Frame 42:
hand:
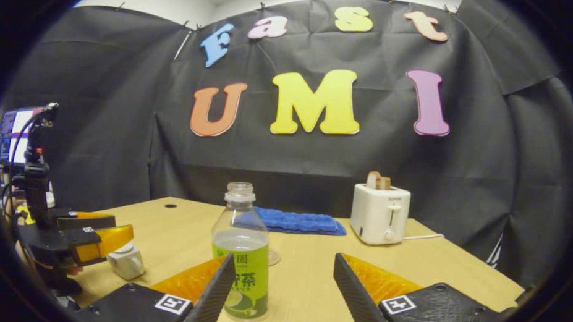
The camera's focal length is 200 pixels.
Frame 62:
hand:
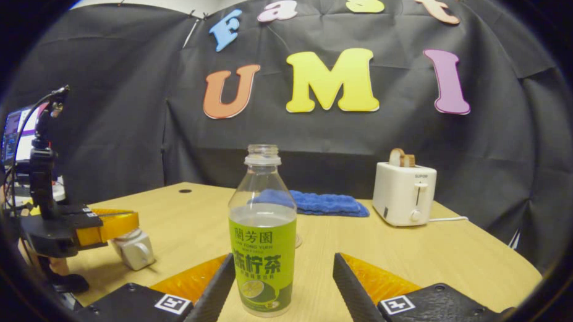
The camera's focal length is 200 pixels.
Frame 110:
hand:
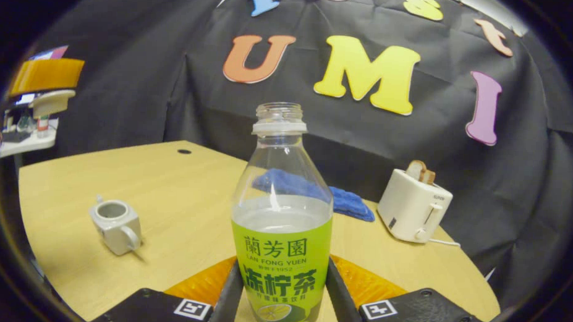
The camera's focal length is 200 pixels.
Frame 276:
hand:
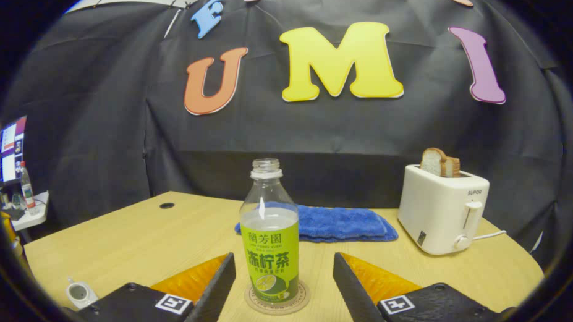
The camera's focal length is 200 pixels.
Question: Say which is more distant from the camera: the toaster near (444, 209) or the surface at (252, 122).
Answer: the surface at (252, 122)

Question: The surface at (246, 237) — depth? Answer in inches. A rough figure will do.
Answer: 7 inches

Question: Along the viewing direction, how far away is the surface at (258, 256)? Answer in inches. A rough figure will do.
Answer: 7 inches

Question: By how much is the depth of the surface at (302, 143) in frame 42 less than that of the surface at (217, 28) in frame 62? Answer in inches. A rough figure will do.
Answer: 11 inches

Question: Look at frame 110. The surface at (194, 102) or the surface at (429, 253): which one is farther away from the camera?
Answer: the surface at (194, 102)

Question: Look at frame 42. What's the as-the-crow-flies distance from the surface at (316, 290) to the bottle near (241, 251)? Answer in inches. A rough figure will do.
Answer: 8 inches

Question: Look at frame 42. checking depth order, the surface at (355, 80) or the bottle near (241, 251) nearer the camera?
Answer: the bottle near (241, 251)

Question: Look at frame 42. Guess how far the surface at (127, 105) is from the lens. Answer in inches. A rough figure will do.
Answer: 34 inches

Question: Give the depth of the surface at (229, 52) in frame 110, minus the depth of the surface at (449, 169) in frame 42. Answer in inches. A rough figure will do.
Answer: 12 inches

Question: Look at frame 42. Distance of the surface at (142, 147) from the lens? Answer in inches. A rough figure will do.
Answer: 38 inches

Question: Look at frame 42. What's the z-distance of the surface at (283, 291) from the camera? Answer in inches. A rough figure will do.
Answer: 10 inches

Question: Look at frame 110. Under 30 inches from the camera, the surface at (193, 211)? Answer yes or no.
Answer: yes

